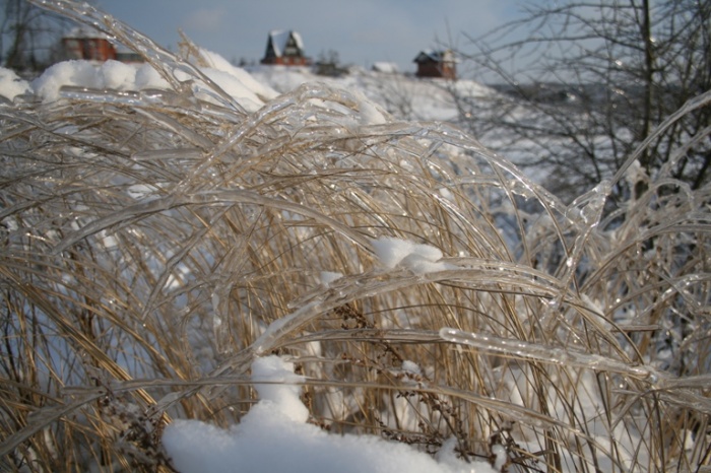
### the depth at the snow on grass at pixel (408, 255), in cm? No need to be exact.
84 cm

